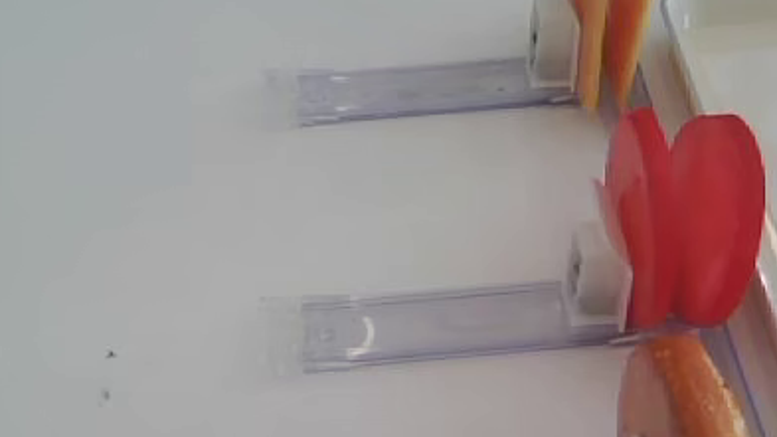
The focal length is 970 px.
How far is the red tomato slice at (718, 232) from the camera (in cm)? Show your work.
Physical size ≈ 7.3 cm
Opposite edges: (718, 115), (718, 323)
Apparent size = 323 - 115 = 208 px
Distance = focal length × physical size / apparent size = 970 × 7.3 / 208 = 34.0 cm
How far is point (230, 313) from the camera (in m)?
0.404
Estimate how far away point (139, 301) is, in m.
0.409
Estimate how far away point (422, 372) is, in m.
0.385
